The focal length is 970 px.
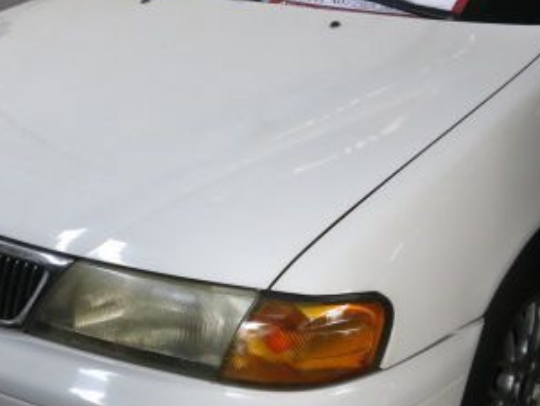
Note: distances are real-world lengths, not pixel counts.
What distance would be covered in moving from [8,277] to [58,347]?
15 centimetres

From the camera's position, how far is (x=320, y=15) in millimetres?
2269

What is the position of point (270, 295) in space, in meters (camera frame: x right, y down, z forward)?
(0.00, 0.14, 1.45)

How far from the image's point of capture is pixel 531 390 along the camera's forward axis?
2.11 metres

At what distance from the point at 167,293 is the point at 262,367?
185mm

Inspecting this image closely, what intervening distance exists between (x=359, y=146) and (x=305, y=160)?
0.10 m

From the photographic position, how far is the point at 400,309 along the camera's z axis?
152 cm

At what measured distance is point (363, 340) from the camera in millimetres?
1490

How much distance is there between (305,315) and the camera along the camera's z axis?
1.46 metres

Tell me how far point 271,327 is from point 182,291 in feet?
0.50

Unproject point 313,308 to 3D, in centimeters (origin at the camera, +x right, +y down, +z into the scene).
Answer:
(7, 16, 146)

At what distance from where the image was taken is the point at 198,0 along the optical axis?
246cm

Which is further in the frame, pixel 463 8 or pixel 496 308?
pixel 463 8

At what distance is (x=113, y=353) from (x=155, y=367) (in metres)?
0.08

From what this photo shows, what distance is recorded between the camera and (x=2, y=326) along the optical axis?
161 cm

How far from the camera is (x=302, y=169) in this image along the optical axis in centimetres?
164

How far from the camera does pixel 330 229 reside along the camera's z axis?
1504 mm

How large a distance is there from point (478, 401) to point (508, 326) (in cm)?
16

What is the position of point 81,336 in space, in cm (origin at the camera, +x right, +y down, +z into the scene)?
(-30, 21, 156)
